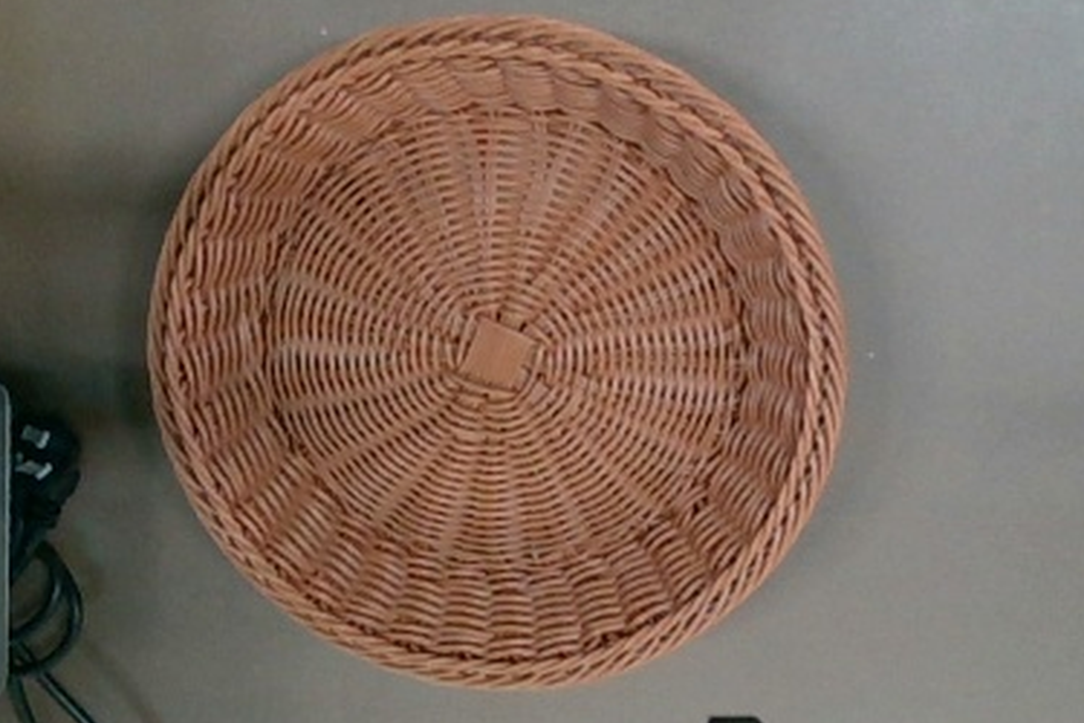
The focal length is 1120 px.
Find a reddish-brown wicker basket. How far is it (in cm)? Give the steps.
Position in the image: (495, 351)
Edge pixels: (151, 352), (842, 352)
Span in pixels = 842 - 151 = 691 px
Physical span ≈ 28.7 cm
Distance from the camera = focal length * physical span / span in pixels = 1120 * 28.7 / 691 = 46.5 cm
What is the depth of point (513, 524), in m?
0.53
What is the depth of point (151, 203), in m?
0.51
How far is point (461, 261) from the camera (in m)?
0.49
